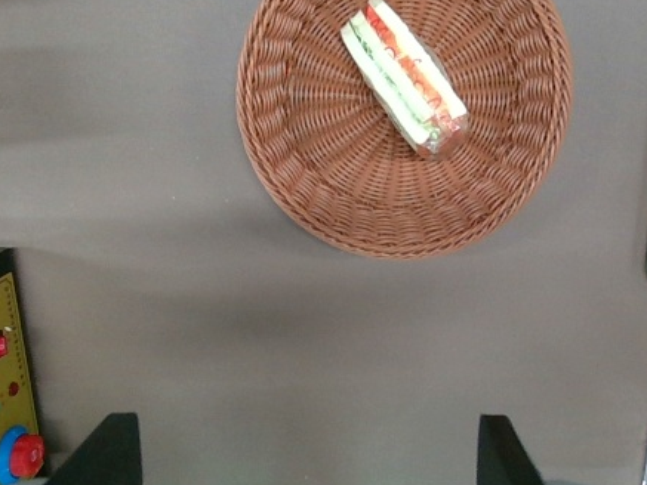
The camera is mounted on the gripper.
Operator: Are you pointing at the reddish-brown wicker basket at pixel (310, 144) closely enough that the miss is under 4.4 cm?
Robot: no
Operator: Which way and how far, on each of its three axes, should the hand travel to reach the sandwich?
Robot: 5.2 cm right, 13.0 cm up and 31.4 cm forward
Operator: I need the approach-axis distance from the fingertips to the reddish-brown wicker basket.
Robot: 40.8 cm
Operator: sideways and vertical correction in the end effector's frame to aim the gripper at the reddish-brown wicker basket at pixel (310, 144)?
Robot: 3.0 cm left and 7.8 cm up
